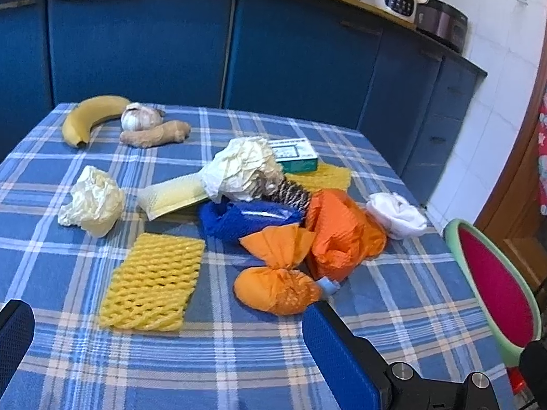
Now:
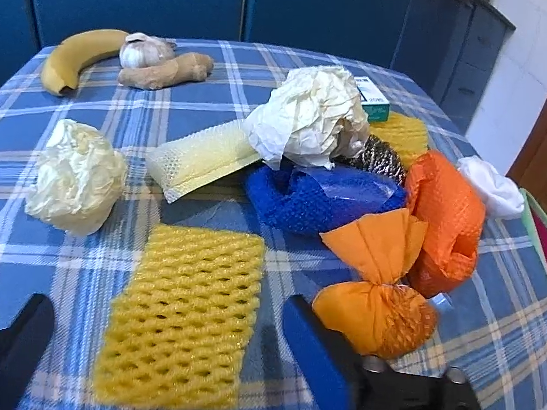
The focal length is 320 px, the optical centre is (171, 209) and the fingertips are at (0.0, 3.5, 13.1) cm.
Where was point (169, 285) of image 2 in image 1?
[146, 264]
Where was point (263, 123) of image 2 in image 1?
[207, 173]
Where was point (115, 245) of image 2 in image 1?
[115, 245]
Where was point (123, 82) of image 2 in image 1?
[123, 141]
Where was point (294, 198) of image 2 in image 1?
[223, 218]
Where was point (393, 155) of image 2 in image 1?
[305, 193]
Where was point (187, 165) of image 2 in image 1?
[161, 198]
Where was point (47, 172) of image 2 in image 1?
[79, 196]
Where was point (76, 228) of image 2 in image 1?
[94, 231]
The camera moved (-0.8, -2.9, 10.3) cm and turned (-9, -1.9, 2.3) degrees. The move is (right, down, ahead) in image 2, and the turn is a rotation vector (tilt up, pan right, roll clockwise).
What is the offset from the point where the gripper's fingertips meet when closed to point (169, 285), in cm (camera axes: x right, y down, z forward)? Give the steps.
Match in image 1: (146, 264)
Lens distortion: small
Corrected for the turn = (146, 264) rotated by (9, 1.9, -2.3) degrees = (158, 214)
Disparity in y = 214 - 285 = -71 px
Pixels from centre = 214 - 209 = 5 px
Depth = (focal length * move down - pixels from centre * move ahead) / disparity = (320 * (-2.9) - 5 * 10.3) / (-71) = (-928 - 51.5) / (-71) = -979.5 / (-71) = 13.8 cm
Right of the camera = (x - centre x) * depth / focal length = (169 - 171) * 13.8 / 320 = -0.1 cm
Down from the camera = (y - centre y) * depth / focal length = (285 - 209) * 13.8 / 320 = 3.3 cm
Offset = (right, down, depth) - fingertips = (-0.1, 3.3, 13.8) - (0.0, 3.5, 13.1) = (-0.1, -0.2, 0.7) cm
Between the fingers? maybe
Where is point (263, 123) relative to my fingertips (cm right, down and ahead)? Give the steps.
Match in image 1: (207, 173)
Lens distortion: too large to triangulate
Depth ~ 14.5 cm
Right of the camera ~ 4.4 cm
Down from the camera ~ -4.1 cm
Offset = (right, down, depth) - fingertips = (4.4, -4.1, 14.5) - (0.0, 3.5, 13.1) = (4.4, -7.6, 1.4) cm
Between the fingers? no
